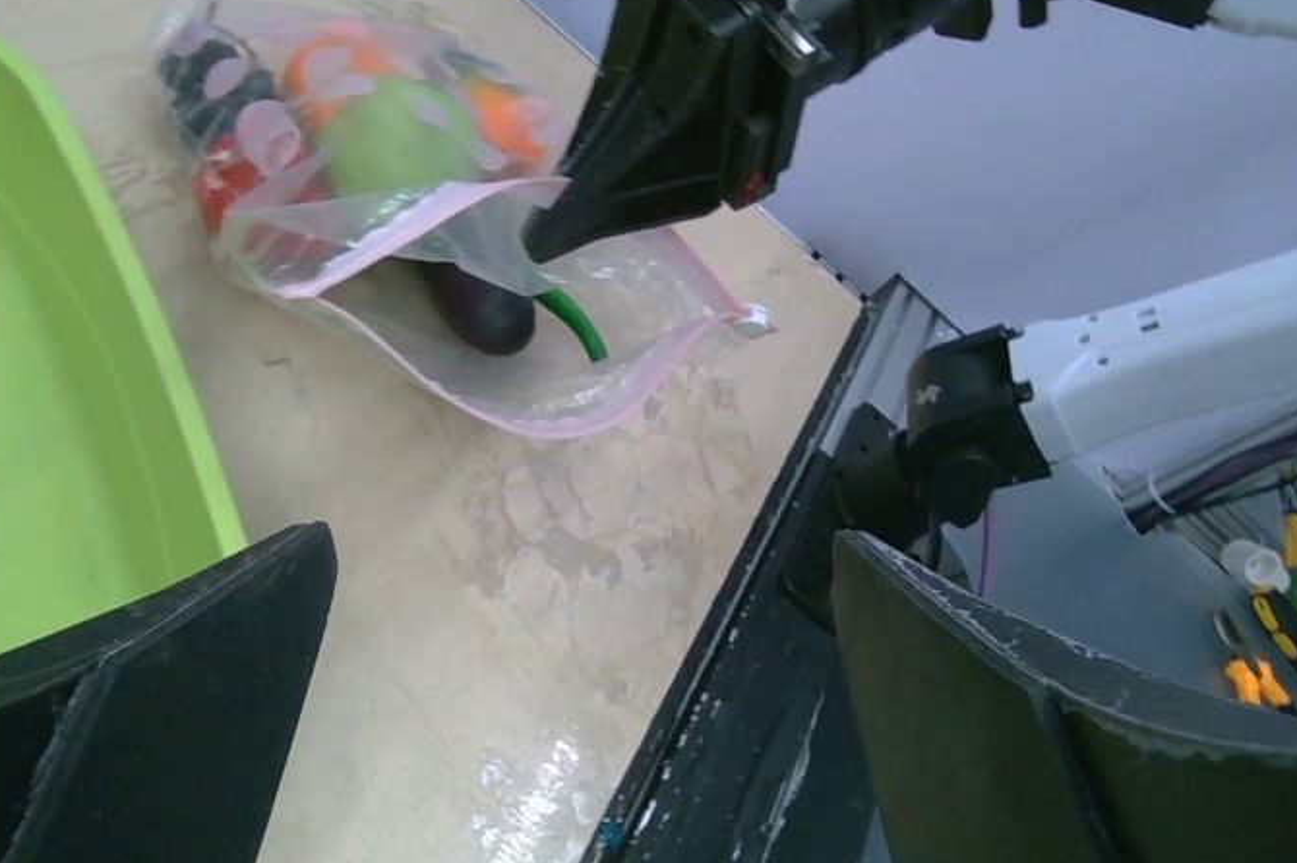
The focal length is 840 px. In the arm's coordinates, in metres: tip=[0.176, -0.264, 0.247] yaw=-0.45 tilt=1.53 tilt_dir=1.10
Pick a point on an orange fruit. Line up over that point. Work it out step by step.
Orange fruit: at (331, 72)
Going straight down, the gripper lands at: (303, 824)
Error right in the picture ~ -0.079 m, ignoring height (the point only appears right of the landing spot because of the viewpoint)
Error up in the picture ~ 0.290 m
Picture right, in the arm's axes = (cos(yaw), sin(yaw)) = (cos(-0.45), sin(-0.45)) = (0.900, -0.435)
Picture up, in the arm's axes = (-sin(yaw), cos(yaw)) = (0.435, 0.900)
Move = error right * picture right + error up * picture up = -0.079 * (0.900, -0.435) + 0.290 * (0.435, 0.900) = (0.055, 0.295) m
Target = tip + move = (0.176, -0.264) + (0.055, 0.295) = (0.231, 0.031) m
Length of the move = sqrt(0.055**2 + 0.295**2) = 0.300 m
Already lined up (within 0.02 m)? 0.300 >= 0.02, so no
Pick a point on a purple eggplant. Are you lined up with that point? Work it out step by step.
Purple eggplant: at (479, 310)
Going straight down, the gripper lands at: (303, 824)
Error right in the picture ~ 0.022 m
Error up in the picture ~ 0.230 m
Picture right, in the arm's axes = (cos(yaw), sin(yaw)) = (cos(-0.45), sin(-0.45)) = (0.900, -0.435)
Picture up, in the arm's axes = (-sin(yaw), cos(yaw)) = (0.435, 0.900)
Move = error right * picture right + error up * picture up = 0.022 * (0.900, -0.435) + 0.230 * (0.435, 0.900) = (0.120, 0.197) m
Target = tip + move = (0.176, -0.264) + (0.120, 0.197) = (0.296, -0.067) m
Length of the move = sqrt(0.120**2 + 0.197**2) = 0.231 m
Lined up (within 0.02 m)? 0.231 >= 0.02, so no
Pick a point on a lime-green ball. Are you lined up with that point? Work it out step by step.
Lime-green ball: at (397, 134)
Going straight down, the gripper lands at: (303, 824)
Error right in the picture ~ -0.043 m, ignoring height (the point only appears right of the landing spot because of the viewpoint)
Error up in the picture ~ 0.260 m
Picture right, in the arm's axes = (cos(yaw), sin(yaw)) = (cos(-0.45), sin(-0.45)) = (0.900, -0.435)
Picture up, in the arm's axes = (-sin(yaw), cos(yaw)) = (0.435, 0.900)
Move = error right * picture right + error up * picture up = -0.043 * (0.900, -0.435) + 0.260 * (0.435, 0.900) = (0.074, 0.253) m
Target = tip + move = (0.176, -0.264) + (0.074, 0.253) = (0.250, -0.011) m
Length of the move = sqrt(0.074**2 + 0.253**2) = 0.264 m
Lined up (within 0.02 m)? 0.264 >= 0.02, so no
